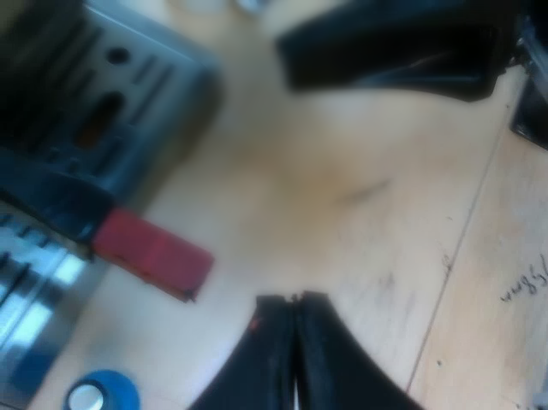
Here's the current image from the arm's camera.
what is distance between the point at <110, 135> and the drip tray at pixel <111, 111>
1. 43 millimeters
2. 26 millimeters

2

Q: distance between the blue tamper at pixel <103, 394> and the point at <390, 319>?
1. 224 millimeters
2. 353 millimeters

1

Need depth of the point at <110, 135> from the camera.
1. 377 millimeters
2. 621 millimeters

1

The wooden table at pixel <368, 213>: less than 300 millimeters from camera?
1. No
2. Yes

1

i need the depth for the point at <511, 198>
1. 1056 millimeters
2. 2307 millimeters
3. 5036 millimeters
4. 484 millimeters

4

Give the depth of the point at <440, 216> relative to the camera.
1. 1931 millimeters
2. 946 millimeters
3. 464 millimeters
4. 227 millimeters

3

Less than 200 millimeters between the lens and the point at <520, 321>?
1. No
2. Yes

1

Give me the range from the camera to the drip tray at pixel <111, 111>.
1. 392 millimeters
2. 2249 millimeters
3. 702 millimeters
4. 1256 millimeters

1

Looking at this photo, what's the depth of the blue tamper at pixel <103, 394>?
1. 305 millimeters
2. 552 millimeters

1

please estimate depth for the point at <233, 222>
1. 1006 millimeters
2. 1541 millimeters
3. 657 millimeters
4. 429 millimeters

4

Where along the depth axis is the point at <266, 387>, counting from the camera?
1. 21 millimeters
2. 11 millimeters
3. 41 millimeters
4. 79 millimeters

4

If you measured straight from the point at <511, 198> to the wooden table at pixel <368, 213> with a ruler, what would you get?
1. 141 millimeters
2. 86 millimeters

1

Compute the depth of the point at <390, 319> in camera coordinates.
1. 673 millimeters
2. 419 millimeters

2

